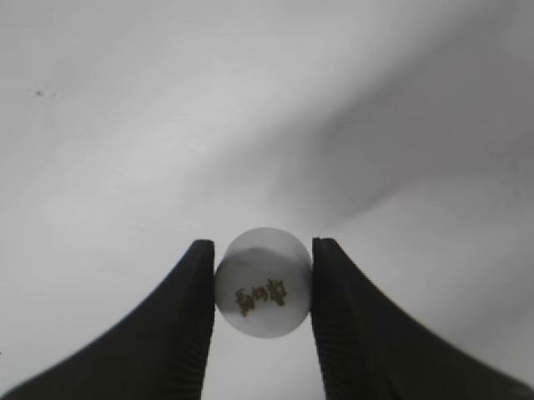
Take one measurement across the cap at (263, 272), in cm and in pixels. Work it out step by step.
Physical size ≈ 3.1 cm
Opposite edges: (263, 227), (263, 337)
Size in the image = 337 - 227 = 110 px
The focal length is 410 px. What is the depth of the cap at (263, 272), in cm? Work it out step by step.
Distance = focal length · physical size / size in the image = 410 · 3.1 / 110 = 11.6 cm
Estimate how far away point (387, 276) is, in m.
0.166
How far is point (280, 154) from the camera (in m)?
0.157
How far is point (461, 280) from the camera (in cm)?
16.2
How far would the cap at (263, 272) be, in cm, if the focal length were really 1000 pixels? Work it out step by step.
Distance = focal length · physical size / size in the image = 1000 · 3.1 / 110 = 28.2 cm
